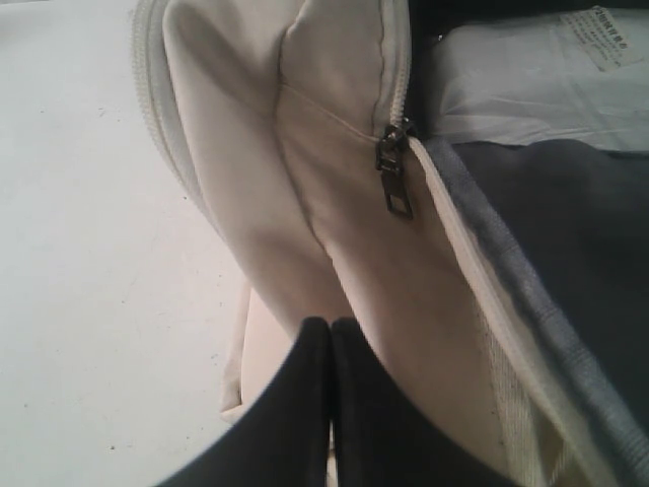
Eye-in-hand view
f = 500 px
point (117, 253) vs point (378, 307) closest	point (378, 307)
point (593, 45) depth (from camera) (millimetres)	267
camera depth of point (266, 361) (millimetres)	233
